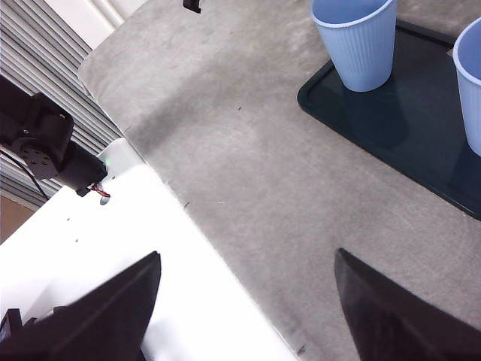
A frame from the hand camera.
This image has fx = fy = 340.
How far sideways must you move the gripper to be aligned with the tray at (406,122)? 0.169 m to the right.
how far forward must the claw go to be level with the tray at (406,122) 0.253 m.
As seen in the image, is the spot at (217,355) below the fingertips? Yes.
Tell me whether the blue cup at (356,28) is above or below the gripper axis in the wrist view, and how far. 0.088 m up.
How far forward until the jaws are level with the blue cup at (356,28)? 0.238 m.
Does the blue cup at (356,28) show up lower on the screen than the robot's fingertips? No.
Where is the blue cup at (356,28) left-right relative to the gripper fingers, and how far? 0.101 m to the right.
